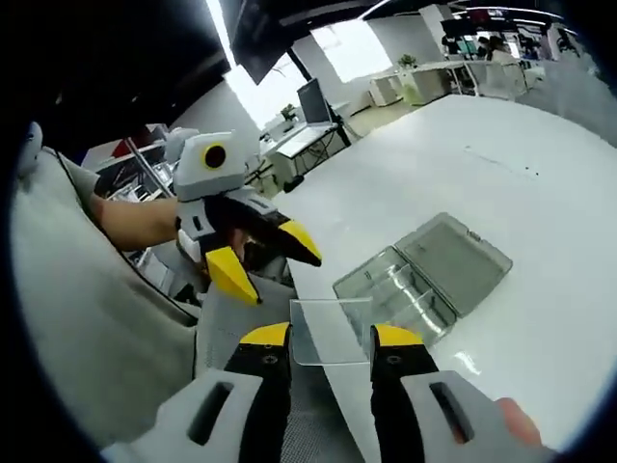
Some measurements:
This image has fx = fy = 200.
depth from camera for the spot at pixel [492, 177]
(Unit: metres) Tell me briefly. Roughly 0.33 meters.
depth from camera for the spot at pixel [410, 200]
(Unit: metres) Tell me briefly. Approximately 0.43 meters.
Find the distance between the spot at pixel [287, 127] and the camera. (Unit: metres) Tell me briefly. Maybe 2.47 meters.
Find the difference in distance from the camera, the spot at pixel [250, 152] versus the spot at pixel [181, 293]. (Unit: metres) Tell me briefly. Approximately 2.61 meters.
